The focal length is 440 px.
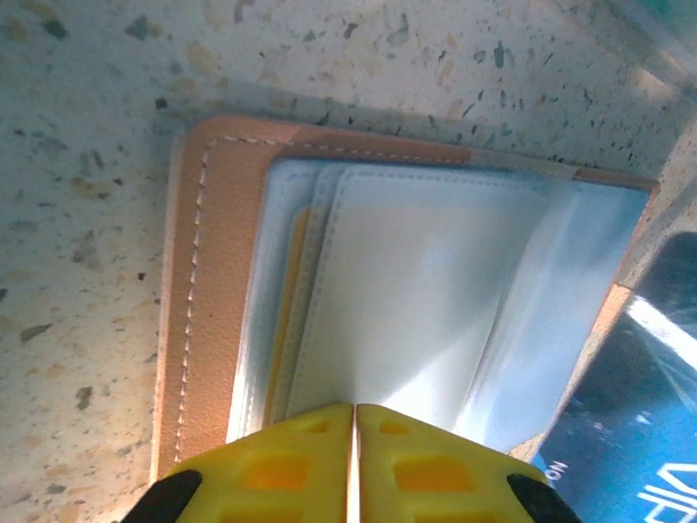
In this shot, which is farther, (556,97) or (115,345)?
(556,97)

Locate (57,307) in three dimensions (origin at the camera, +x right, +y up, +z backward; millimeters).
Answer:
(-40, -6, -60)

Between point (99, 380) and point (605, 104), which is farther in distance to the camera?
point (605, 104)

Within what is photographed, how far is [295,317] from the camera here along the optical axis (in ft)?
0.254

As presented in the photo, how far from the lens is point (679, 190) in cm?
18.4

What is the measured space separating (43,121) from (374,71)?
0.158 feet

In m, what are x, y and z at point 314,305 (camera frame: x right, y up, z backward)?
(-0.006, -0.008, -0.078)

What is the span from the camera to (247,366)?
7.8cm

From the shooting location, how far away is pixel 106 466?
0.075 meters

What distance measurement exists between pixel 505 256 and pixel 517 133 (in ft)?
0.095

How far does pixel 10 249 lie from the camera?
5.4 cm

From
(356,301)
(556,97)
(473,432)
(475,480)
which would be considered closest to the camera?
(475,480)

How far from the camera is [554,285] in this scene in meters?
0.129

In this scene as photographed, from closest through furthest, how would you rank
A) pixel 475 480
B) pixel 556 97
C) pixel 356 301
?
pixel 475 480, pixel 356 301, pixel 556 97

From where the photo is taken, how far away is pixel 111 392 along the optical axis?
0.230 ft

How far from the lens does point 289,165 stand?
0.066 metres

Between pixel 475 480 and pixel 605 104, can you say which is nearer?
pixel 475 480

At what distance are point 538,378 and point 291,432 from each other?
10.5 cm

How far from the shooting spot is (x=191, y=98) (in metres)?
0.059

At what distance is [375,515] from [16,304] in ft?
0.174

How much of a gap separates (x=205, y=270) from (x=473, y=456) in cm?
5.0

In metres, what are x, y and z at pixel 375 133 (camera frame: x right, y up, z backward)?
(0.005, 0.023, -0.079)

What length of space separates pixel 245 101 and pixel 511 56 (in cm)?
5.9
